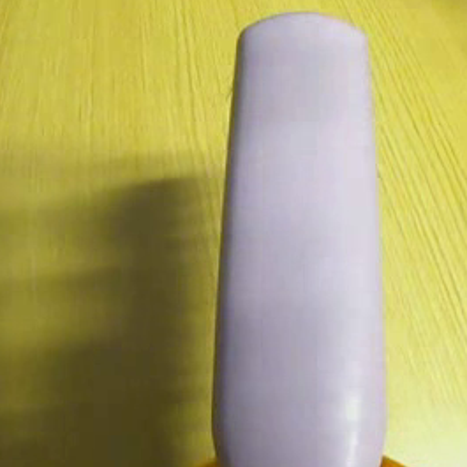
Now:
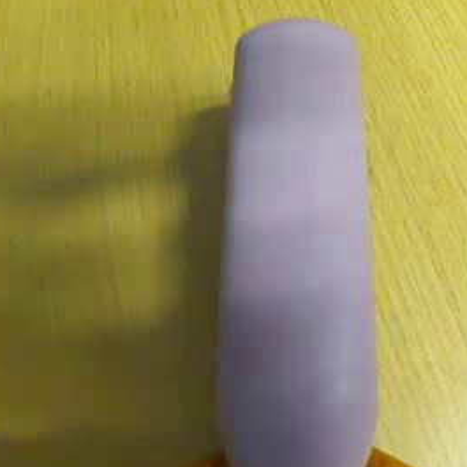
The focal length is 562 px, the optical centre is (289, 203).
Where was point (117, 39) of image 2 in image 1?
[95, 88]
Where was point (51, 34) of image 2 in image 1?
[44, 75]
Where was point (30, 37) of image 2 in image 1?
[27, 75]
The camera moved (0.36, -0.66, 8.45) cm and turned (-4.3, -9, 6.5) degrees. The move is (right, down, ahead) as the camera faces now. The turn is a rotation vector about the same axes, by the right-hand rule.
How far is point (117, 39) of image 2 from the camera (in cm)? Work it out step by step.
Same point in image 1: (95, 88)
Lens distortion: too large to triangulate
Estimated depth ≈ 23.0 cm
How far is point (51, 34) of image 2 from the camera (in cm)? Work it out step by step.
Same point in image 1: (44, 75)
Lens distortion: too large to triangulate
Estimated depth ≈ 23.5 cm
